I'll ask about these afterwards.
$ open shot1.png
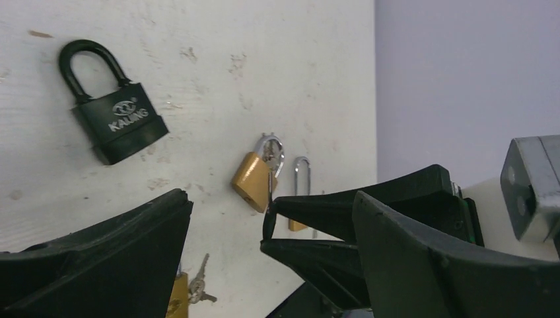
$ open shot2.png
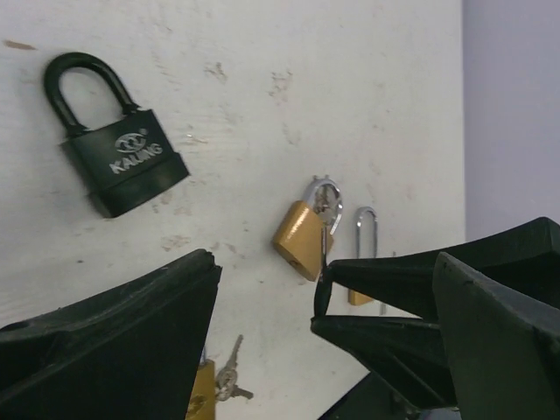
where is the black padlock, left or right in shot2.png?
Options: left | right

left

